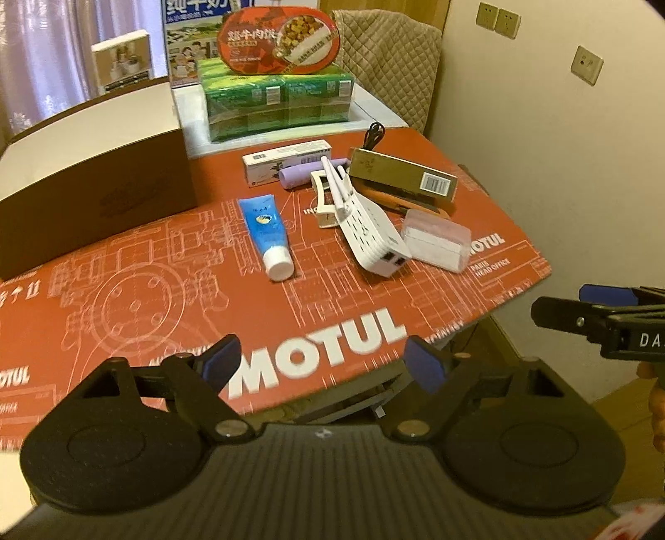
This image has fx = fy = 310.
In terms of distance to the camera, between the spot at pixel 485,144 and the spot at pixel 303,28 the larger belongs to the spot at pixel 485,144.
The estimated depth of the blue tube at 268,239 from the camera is 13 in.
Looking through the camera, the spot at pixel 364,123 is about 22 in away.
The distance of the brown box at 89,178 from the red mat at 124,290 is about 5 in.
